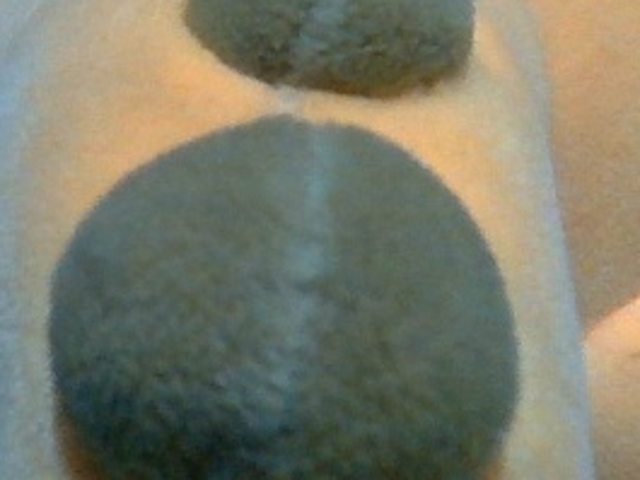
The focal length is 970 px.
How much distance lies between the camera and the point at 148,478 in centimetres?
5.8

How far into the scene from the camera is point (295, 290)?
5.8 cm

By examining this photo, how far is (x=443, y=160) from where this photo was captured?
0.221 feet

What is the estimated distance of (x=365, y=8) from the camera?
0.212ft

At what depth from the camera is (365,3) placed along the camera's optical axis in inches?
2.54

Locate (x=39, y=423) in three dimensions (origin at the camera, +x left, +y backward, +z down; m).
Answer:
(0.019, -0.063, 0.012)

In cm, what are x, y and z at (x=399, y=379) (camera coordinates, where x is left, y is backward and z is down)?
(-0.4, -5.9, 0.8)

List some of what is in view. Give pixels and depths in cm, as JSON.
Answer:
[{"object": "plush", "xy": [346, 314], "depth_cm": 5.9}]

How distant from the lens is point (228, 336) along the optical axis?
57 millimetres

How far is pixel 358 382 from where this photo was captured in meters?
0.06

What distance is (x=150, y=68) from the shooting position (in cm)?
6.7

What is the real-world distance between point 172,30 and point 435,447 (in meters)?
0.03

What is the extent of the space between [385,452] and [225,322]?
12 millimetres
